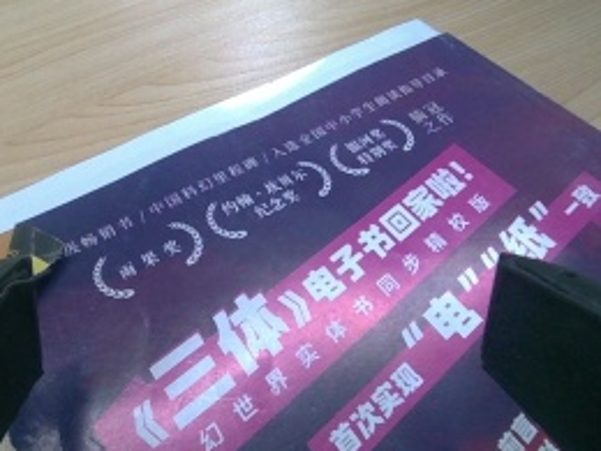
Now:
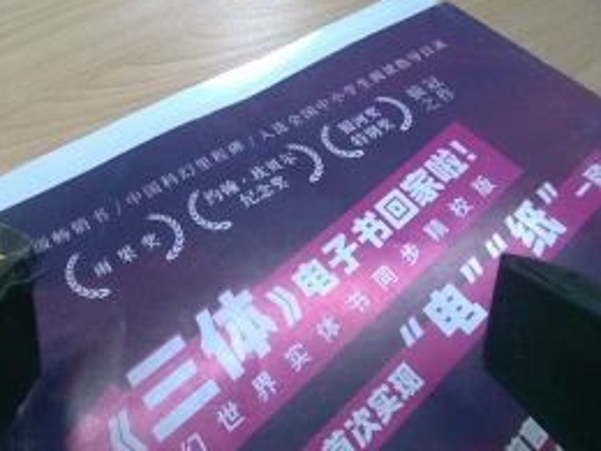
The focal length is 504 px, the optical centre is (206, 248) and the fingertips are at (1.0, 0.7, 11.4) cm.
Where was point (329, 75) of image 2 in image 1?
[337, 98]
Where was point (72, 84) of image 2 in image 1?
[94, 101]
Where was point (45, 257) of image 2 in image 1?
[74, 260]
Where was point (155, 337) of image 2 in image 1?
[176, 335]
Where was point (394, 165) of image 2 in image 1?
[397, 182]
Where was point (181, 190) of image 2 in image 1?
[200, 202]
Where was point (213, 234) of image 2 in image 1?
[230, 242]
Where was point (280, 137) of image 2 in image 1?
[292, 155]
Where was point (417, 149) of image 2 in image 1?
[418, 168]
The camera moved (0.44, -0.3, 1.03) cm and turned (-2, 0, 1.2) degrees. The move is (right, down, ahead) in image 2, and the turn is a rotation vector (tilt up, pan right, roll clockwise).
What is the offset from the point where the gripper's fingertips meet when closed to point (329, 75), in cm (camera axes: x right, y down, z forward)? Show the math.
Match in image 1: (337, 98)
Lens distortion: small
Without the rotation = (337, 98) rotated by (2, 0, -1.2) degrees = (335, 76)
Parallax in x = 335 - 329 = 6 px, too small to triangulate
Depth ≈ 15.5 cm
Right of the camera = (x - centre x) · depth / focal length = (329 - 206) · 15.5 / 504 = 3.8 cm
Down from the camera = (y - centre y) · depth / focal length = (75 - 248) · 15.5 / 504 = -5.3 cm
Offset = (right, down, depth) - fingertips = (3.8, -5.3, 15.5) - (1.0, 0.7, 11.4) = (2.8, -6.0, 4.1) cm
If I closed now, would that point be between the fingertips? no
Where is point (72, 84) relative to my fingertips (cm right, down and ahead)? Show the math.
Match in image 1: (94, 101)
Lens distortion: small
Without the rotation = (94, 101) rotated by (2, 0, -1.2) degrees = (90, 84)
Parallax in x = 90 - 72 = 18 px
Pixels from centre = 90 - 206 = -116 px
Depth = (focal length · move right - pixels from centre · move ahead) / parallax = (504 · 0.44 - (-116) · 1.03) / 18 = (221.76 - (-119.48)) / 18 = 341.24 / 18 = 19.0 cm
Right of the camera = (x - centre x) · depth / focal length = (72 - 206) · 19.0 / 504 = -5.1 cm
Down from the camera = (y - centre y) · depth / focal length = (84 - 248) · 19.0 / 504 = -6.2 cm
Offset = (right, down, depth) - fingertips = (-5.1, -6.2, 19.0) - (1.0, 0.7, 11.4) = (-6.1, -6.9, 7.6) cm
If I closed now, would that point be between the fingertips? no
